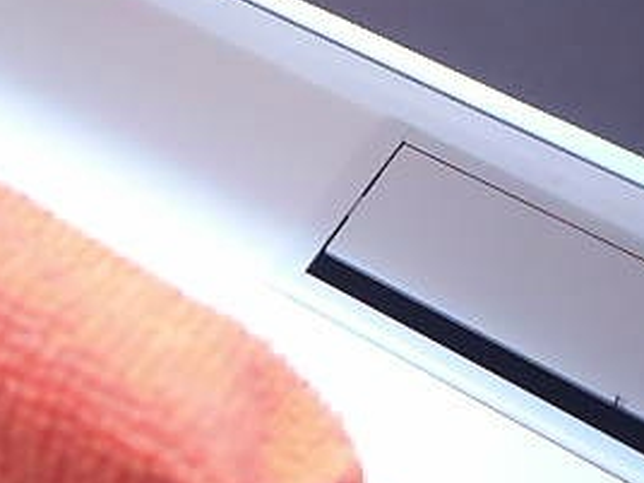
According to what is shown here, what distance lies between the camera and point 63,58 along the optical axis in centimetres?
46.8

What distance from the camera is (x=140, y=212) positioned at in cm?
41.7

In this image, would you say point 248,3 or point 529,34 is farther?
point 248,3

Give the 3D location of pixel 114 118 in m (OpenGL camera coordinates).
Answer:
(-0.086, 0.051, -0.449)

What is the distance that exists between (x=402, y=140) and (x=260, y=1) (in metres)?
0.109

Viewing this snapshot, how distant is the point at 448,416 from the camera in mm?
381

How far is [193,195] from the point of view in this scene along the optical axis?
1.405 ft

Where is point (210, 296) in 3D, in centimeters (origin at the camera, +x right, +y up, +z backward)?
(-4.0, -2.0, -39.6)

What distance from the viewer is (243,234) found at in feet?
1.376

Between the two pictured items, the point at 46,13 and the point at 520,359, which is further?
the point at 46,13

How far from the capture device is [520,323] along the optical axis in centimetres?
41.5

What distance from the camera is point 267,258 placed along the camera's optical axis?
0.413m

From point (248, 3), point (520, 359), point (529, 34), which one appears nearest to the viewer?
point (520, 359)

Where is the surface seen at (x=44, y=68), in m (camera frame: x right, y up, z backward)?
(-0.119, 0.074, -0.462)

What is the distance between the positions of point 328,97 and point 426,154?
52mm

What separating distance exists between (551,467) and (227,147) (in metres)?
0.178

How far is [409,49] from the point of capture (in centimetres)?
48.2

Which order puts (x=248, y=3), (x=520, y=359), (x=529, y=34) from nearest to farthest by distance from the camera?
(x=520, y=359) < (x=529, y=34) < (x=248, y=3)

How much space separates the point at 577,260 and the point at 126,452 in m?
0.364

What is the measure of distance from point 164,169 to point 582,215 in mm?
175

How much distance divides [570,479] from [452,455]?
4.0 cm

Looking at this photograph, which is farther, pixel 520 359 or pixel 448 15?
pixel 448 15

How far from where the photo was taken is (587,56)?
0.444 m
